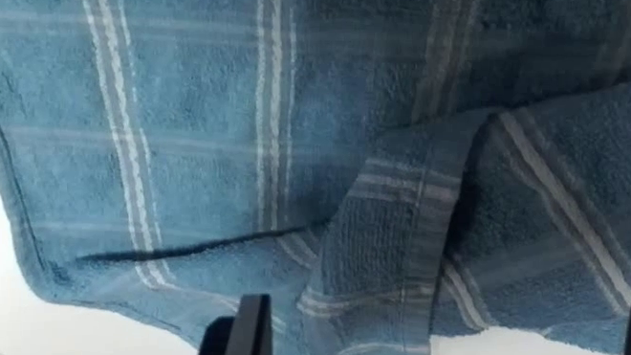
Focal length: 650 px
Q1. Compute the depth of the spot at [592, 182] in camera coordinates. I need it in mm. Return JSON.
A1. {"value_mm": 217}

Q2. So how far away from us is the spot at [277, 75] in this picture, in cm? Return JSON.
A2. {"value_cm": 23}

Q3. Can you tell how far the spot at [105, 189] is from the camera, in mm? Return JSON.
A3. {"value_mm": 275}

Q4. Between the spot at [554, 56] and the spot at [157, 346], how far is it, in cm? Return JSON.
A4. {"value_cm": 25}

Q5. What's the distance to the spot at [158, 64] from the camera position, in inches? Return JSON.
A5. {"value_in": 9}

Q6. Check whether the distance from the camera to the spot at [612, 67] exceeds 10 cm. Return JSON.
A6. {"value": true}

